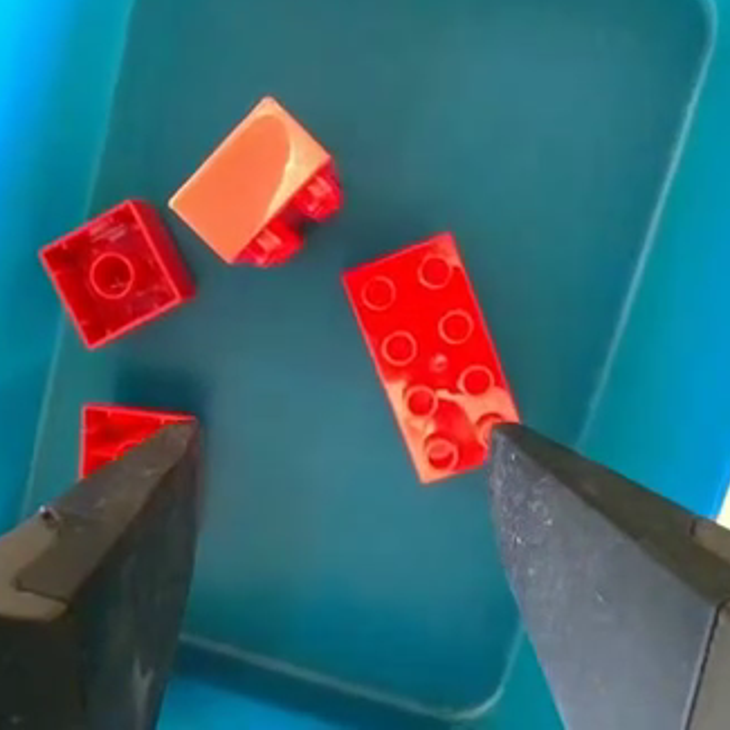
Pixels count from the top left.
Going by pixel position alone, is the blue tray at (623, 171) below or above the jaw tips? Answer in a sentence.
The blue tray at (623, 171) appears above the jaw tips in the picture.
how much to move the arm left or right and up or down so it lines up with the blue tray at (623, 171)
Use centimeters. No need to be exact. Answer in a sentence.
For the TCP to aim directly at the blue tray at (623, 171), the required in-plane correction is 9 centimetres right and 3 centimetres up.
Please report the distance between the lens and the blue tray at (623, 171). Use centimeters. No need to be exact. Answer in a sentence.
Along the camera's viewing axis, the blue tray at (623, 171) is 21 centimetres out.
